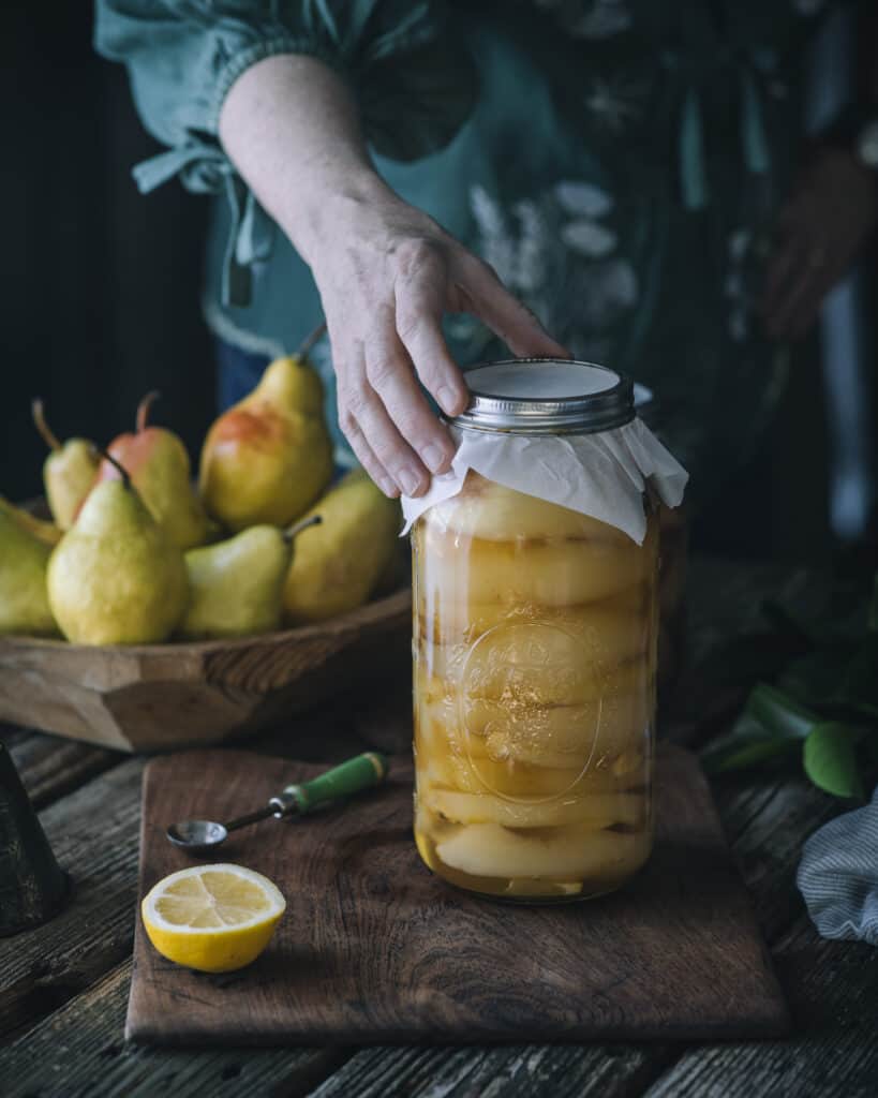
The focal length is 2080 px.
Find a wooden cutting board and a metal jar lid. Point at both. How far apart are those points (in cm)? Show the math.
Wooden cutting board: at (450, 938), depth ~ 99.5 cm
Metal jar lid: at (546, 398), depth ~ 96.2 cm
Offset in the image plane ~ 26.0 cm
Depth offset = 99.5 - 96.2 = 3.3 cm
Total distance = sqrt(offset in the image plane**2 + depth offset**2) = sqrt(26.0**2 + 3.3**2) = 26.2 cm
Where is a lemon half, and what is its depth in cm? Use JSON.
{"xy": [212, 916], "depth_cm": 96.6}
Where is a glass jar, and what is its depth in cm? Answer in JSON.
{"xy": [536, 671], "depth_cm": 98.5}
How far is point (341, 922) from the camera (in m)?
1.010
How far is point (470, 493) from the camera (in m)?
0.980
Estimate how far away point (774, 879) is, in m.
1.060
